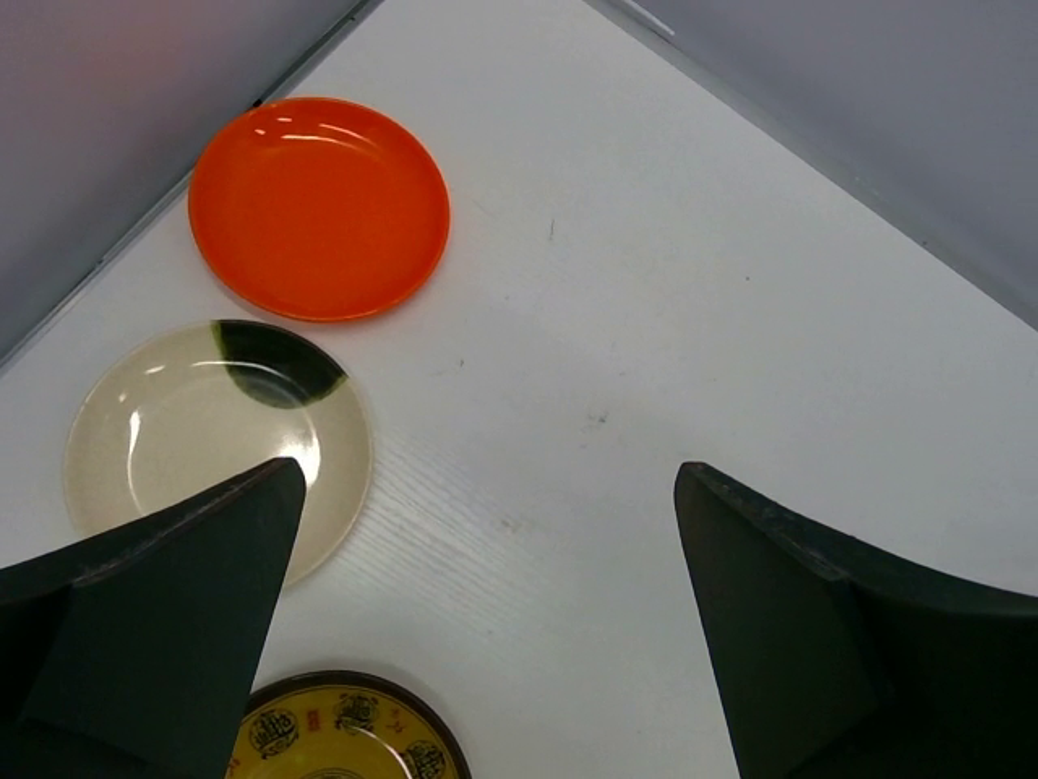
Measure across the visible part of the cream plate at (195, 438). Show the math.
True span ~ 15.1 cm
Opposite edges: (82, 406), (370, 477)
Span in pixels = sqrt((370 - 82)**2 + (477 - 406)**2) = 297 px
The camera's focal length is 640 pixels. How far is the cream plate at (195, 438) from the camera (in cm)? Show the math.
Distance from the camera = focal length * true span / span in pixels = 640 * 15.1 / 297 = 32.5 cm
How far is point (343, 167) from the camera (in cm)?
39.9
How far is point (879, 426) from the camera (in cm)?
44.7
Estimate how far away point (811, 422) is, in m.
0.43
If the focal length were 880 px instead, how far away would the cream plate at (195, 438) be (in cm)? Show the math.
Distance from the camera = focal length * true span / span in pixels = 880 * 15.1 / 297 = 44.7 cm
